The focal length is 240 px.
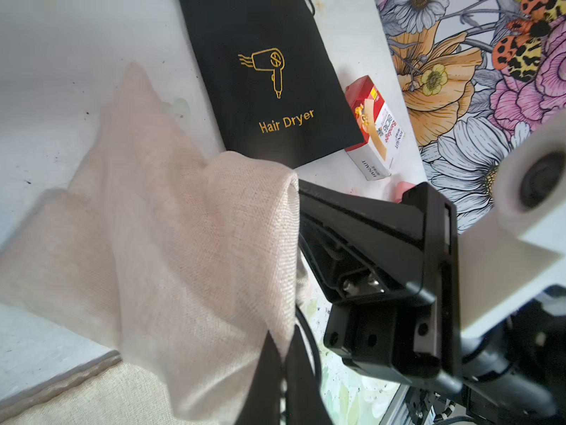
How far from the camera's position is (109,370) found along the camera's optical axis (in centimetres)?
20.4

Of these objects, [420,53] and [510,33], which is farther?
[420,53]

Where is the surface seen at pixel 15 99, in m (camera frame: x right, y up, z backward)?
(-0.216, 0.086, -0.192)

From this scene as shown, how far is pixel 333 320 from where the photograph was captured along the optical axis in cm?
15.6

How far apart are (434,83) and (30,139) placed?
73.3 cm

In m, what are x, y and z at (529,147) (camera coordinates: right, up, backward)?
(0.097, 0.024, -0.091)

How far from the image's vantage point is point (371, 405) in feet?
1.313

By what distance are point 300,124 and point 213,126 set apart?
0.125 m

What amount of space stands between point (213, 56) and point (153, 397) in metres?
0.344

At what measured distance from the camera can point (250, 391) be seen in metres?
0.067

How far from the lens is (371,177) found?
43.6 centimetres

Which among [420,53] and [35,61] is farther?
[420,53]

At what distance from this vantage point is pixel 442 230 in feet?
0.444

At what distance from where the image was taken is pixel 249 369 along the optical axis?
0.115 meters

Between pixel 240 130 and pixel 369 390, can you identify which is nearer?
pixel 240 130

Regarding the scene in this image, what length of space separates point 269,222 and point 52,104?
23.9cm

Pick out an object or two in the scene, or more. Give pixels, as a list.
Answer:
- beige pouch [174, 239]

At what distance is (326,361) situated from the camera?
35.3cm
